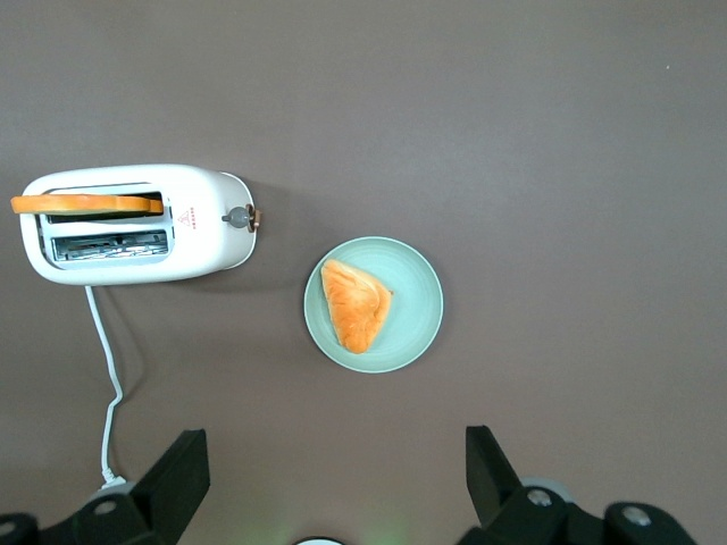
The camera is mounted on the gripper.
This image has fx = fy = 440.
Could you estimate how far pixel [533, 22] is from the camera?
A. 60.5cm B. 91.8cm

A

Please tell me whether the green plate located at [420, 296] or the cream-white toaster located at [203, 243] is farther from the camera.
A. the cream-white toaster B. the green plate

B

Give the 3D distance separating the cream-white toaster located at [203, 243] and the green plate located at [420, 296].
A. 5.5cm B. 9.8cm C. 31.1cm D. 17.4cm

C

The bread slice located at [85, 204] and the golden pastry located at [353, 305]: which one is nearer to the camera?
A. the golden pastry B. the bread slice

B

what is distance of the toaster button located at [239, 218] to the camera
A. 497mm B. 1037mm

A

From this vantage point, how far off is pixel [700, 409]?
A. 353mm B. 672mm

B

